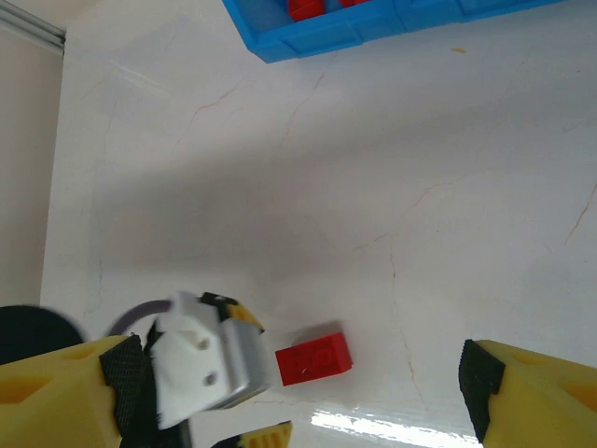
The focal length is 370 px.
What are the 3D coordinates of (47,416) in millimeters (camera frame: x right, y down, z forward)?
(-42, 32, 61)

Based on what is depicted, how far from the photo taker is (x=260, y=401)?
369mm

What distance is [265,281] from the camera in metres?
0.384

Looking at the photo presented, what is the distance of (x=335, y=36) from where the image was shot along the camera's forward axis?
32.5 centimetres

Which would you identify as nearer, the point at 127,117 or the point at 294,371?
the point at 294,371

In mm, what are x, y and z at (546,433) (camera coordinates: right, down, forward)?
(44, 37, 64)

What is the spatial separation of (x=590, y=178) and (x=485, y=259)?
0.281ft

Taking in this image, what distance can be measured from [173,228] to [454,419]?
0.375m

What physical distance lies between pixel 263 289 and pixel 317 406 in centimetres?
12.3

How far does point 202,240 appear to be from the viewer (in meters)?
0.444

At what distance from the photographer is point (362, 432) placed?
30.8 centimetres

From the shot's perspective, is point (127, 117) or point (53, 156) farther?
point (53, 156)

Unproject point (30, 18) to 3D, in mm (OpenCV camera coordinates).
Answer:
(-541, -418, 738)

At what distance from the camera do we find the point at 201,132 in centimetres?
47.1

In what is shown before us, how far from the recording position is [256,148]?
0.414m

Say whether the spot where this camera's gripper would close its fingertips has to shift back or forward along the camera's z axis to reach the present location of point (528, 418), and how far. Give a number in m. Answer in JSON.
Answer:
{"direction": "back", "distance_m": 0.026}

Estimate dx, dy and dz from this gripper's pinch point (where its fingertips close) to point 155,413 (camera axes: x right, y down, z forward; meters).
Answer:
(-0.087, 0.081, 0.127)

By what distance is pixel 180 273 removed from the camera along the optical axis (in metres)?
0.459

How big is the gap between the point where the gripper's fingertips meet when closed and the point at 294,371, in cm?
25.4

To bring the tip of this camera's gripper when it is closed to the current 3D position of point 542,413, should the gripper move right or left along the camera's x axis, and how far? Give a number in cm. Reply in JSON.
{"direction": "right", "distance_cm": 4.2}

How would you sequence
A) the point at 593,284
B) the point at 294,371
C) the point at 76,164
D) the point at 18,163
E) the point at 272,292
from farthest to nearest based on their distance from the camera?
the point at 18,163, the point at 76,164, the point at 272,292, the point at 294,371, the point at 593,284

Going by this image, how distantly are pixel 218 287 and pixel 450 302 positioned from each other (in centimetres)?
25.0

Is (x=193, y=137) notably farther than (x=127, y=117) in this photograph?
No

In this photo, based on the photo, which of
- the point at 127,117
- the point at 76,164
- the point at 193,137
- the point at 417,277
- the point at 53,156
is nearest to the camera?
the point at 417,277

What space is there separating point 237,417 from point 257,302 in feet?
0.402

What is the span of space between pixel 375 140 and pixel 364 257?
0.107 metres

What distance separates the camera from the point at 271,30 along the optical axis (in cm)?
36.9
